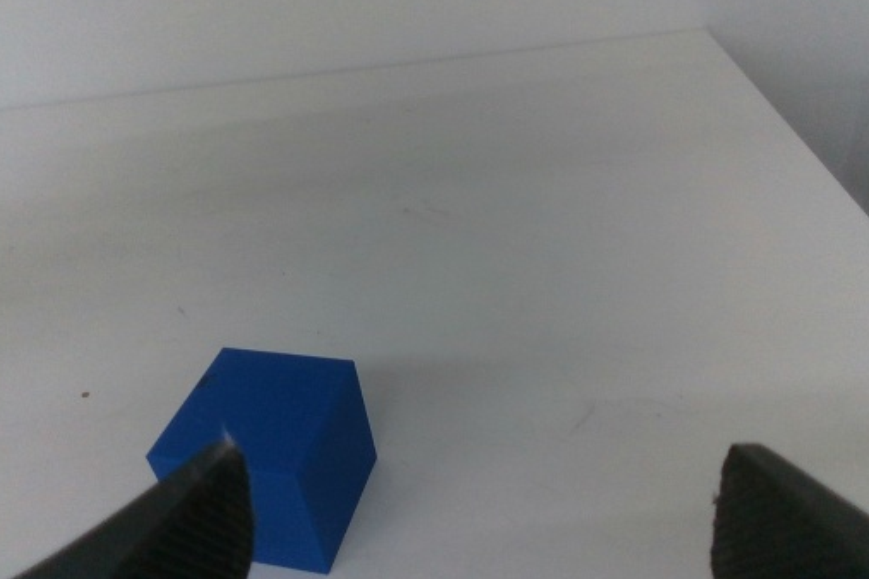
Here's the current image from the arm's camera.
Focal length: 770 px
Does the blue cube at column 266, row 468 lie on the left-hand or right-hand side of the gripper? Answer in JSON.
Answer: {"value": "left"}
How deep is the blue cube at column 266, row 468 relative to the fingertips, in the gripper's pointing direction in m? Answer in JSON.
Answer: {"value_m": 0.090}
